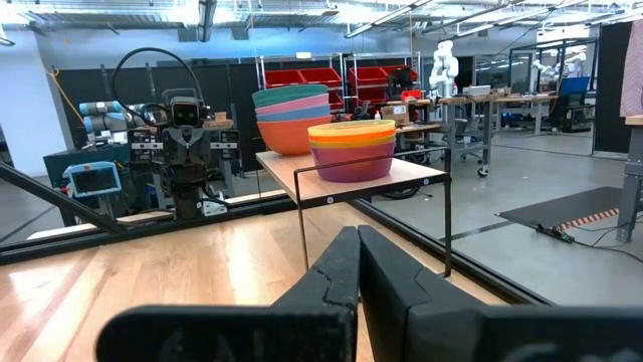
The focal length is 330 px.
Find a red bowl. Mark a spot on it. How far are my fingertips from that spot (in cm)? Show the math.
Where the fingertips would meet: pixel (354, 238), depth ≈ 10.9 cm
Red bowl: pixel (284, 135), depth ≈ 57.8 cm
Forward = object depth - fingertip depth = 57.8 - 10.9 = 46.9 cm
Right of the fingertips ≈ -7.8 cm
Down from the fingertips ≈ -10.3 cm
Straight-line distance = √(forward² + right² + down²) = √(46.9² + (-7.8)² + (-10.3)²) = 48.6 cm
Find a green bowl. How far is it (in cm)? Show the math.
Position in the image: (268, 97)
Opposite edges: (253, 101), (322, 85)
Span in the image = √((322 - 253)² + (101 - 85)²) = 71 px
Physical span ≈ 13.3 cm
Depth = focal length × physical span / span in the image = 330 × 13.3 / 71 = 61.8 cm
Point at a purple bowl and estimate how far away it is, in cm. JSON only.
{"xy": [369, 170], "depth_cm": 39.3}
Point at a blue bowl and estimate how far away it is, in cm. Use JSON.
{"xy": [319, 111], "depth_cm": 59.9}
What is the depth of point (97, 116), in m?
2.38
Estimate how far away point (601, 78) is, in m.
3.91
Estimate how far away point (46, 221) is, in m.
3.20
